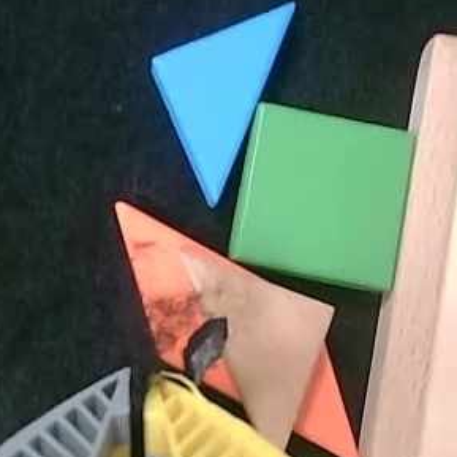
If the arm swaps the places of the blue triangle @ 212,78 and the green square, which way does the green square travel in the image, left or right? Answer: Left.
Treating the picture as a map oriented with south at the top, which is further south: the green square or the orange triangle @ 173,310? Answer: The green square.
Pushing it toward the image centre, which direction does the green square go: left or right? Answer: Left.
